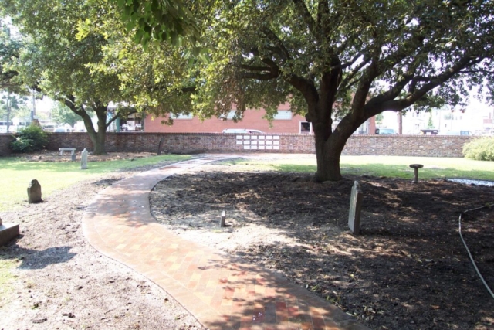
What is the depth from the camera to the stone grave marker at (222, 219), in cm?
663.3
